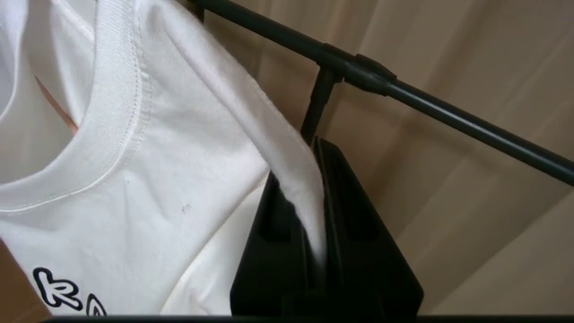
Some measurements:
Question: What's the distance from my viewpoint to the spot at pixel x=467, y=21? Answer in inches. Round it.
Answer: roughly 17 inches

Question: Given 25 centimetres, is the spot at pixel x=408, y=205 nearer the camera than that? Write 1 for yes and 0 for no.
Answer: 0

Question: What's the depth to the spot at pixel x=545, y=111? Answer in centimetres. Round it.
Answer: roughly 42 centimetres

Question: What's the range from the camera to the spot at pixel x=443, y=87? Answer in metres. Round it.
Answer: roughly 0.48 metres

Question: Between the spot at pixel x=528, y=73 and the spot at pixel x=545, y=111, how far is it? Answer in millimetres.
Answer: roughly 64 millimetres

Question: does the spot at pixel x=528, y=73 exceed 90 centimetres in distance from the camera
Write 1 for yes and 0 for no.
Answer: 0

